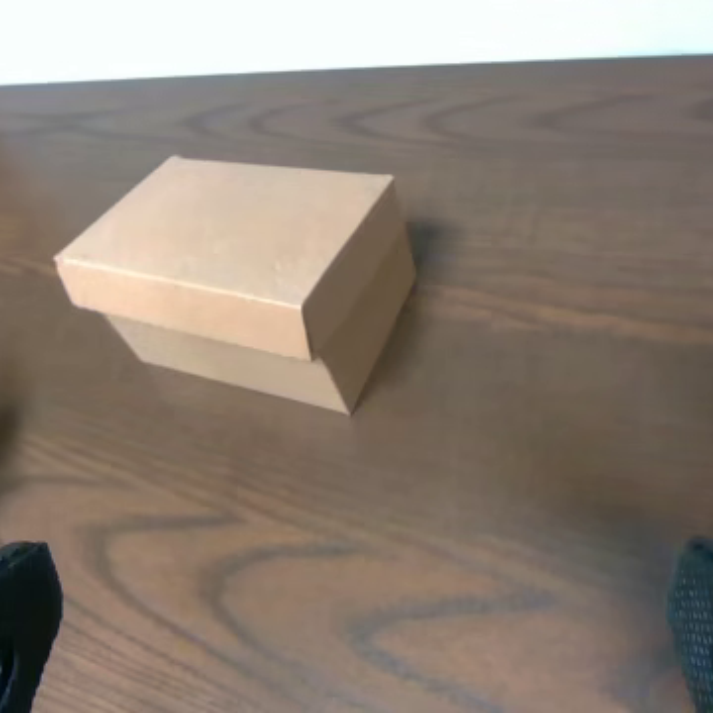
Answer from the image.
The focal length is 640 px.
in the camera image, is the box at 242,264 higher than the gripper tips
Yes.
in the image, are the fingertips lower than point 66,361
Yes.
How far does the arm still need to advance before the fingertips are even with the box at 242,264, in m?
0.302 m.
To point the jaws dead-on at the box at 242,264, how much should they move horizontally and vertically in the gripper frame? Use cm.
The gripper should go 7.2 cm left and 4.1 cm down.
